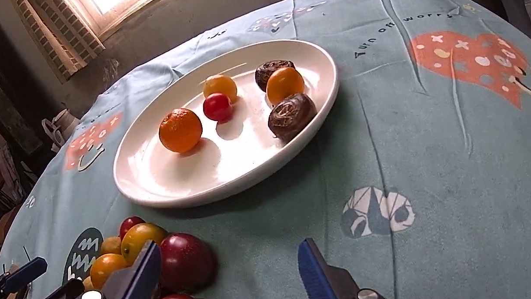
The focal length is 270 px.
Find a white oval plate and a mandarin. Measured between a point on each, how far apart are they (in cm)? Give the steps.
White oval plate: pixel (165, 188), depth ≈ 24.9 cm
Mandarin: pixel (181, 131), depth ≈ 25.1 cm
Gap across the image ≈ 5.6 cm
Depth gap = 25.1 - 24.9 = 0.2 cm
Distance = √(gap across the image² + depth gap²) = √(5.6² + 0.2²) = 5.6 cm
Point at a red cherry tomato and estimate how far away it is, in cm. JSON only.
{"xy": [218, 107], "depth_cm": 26.9}
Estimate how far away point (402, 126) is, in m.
0.16
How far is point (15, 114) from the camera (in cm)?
126.9
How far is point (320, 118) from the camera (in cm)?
17.7
